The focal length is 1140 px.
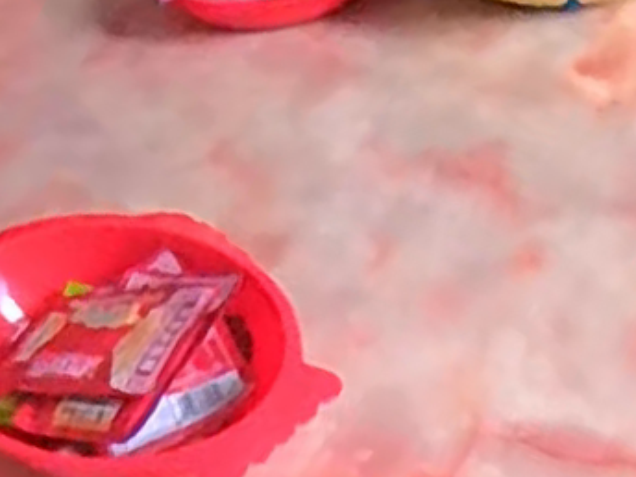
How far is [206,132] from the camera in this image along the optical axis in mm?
715

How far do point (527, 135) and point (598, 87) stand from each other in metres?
0.06

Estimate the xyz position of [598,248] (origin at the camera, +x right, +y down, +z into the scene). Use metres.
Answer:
(0.139, 0.005, 0.570)

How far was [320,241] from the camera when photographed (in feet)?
1.99

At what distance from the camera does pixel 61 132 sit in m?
0.74

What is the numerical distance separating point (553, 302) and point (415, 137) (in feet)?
0.55

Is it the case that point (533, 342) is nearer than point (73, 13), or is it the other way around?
point (533, 342)

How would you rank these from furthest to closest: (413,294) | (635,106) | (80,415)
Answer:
(635,106), (413,294), (80,415)

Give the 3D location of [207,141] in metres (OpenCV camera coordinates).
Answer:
(-0.068, -0.060, 0.708)

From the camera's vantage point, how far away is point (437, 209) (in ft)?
2.03

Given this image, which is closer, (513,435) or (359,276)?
(513,435)

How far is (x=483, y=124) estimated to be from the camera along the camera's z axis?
67.8 centimetres

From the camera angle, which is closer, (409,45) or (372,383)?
(372,383)

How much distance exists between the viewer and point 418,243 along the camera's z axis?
598 millimetres

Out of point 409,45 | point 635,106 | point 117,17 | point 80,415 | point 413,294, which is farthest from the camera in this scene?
point 117,17

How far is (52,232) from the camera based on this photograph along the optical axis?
0.56 m

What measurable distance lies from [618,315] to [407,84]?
0.809 ft

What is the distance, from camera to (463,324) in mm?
544

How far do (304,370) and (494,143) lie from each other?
250 mm

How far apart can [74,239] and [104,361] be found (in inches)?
3.39

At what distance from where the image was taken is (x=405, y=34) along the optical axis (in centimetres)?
77.1

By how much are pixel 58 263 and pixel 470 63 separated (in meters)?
0.31

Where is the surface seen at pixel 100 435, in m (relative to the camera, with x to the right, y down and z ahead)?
(-0.090, 0.082, 0.473)
